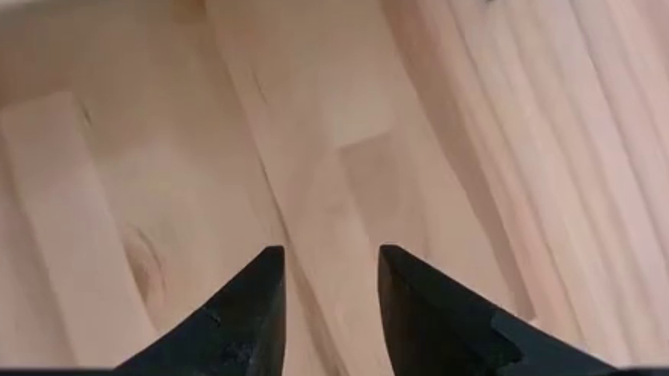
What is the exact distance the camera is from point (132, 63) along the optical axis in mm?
280

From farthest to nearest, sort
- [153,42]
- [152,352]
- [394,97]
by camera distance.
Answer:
[394,97], [153,42], [152,352]

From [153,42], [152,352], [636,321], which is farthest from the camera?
[636,321]

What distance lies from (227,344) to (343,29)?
28.7cm

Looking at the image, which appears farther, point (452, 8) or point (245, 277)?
point (452, 8)

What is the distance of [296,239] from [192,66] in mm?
122

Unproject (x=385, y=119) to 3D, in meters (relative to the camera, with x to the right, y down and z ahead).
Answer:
(0.032, -0.044, 0.324)

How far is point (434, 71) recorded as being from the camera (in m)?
0.34

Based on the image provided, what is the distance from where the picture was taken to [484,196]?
340 mm

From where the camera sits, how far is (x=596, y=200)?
36.5 cm

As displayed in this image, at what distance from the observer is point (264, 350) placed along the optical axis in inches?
2.71

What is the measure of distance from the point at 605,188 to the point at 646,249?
54 mm

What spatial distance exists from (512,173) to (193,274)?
220 millimetres

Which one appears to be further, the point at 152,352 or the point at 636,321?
the point at 636,321

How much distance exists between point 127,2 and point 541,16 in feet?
0.93

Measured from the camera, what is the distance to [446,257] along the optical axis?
328 millimetres

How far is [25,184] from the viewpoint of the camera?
0.26 metres

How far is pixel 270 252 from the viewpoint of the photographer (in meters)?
0.10

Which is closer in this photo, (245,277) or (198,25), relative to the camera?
(245,277)

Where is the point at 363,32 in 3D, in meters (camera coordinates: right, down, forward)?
(0.018, -0.101, 0.325)

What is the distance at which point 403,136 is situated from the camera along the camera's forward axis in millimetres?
327

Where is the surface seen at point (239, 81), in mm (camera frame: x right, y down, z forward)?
(-58, -65, 298)

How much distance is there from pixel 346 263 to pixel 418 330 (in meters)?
0.23
